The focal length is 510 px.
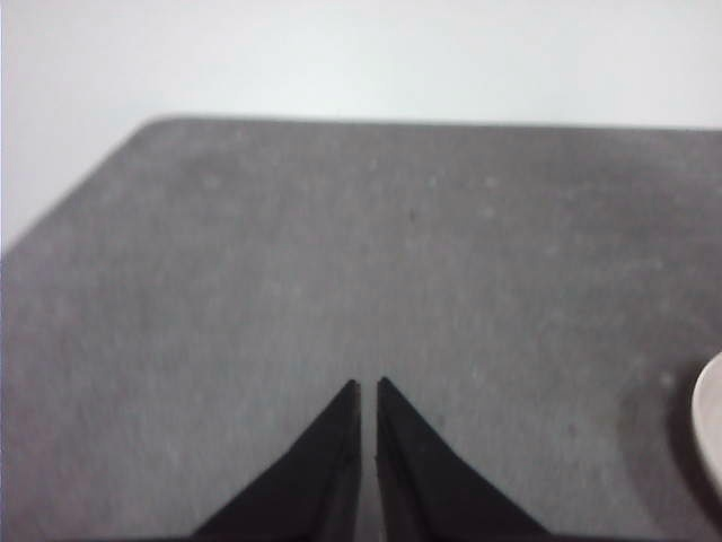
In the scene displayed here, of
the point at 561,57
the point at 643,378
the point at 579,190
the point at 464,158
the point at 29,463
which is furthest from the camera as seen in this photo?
the point at 561,57

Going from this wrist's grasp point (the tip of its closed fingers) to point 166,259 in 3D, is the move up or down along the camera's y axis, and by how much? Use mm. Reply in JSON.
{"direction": "up", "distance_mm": 40}

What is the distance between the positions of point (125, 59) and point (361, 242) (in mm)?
450

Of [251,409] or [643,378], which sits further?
[643,378]

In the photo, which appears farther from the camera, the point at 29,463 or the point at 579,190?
the point at 579,190

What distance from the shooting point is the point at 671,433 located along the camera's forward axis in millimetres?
296

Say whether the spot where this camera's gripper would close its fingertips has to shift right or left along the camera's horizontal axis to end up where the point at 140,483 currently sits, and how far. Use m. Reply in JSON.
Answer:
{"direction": "left", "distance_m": 0.117}

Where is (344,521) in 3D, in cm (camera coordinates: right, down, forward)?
(-0.5, 4.7, 9.7)

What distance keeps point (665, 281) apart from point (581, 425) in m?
0.187

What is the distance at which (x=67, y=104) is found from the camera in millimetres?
699

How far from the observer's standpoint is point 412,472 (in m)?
0.081

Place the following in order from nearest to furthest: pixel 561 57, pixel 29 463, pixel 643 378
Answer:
pixel 29 463
pixel 643 378
pixel 561 57

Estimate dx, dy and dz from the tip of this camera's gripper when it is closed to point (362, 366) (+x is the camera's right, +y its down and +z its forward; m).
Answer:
(-0.005, 0.032, 0.209)

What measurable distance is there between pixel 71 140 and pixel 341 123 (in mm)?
382

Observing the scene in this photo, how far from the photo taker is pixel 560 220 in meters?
0.498

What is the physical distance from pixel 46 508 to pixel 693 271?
1.578 feet

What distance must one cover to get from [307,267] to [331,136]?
1.007 feet

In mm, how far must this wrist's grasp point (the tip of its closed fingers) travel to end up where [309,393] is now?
198

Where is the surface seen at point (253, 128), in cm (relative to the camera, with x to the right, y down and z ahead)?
(-15.7, -19.4, 69.3)

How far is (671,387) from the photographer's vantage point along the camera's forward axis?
32.4 centimetres

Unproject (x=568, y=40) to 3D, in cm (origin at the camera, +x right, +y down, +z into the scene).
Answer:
(25.2, -29.4, 65.5)

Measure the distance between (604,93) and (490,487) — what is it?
735mm

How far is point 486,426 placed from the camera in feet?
0.972

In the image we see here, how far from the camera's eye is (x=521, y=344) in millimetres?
354

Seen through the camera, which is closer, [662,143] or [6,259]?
[6,259]

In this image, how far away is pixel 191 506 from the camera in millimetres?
252

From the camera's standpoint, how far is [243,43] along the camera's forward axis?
2.163 ft
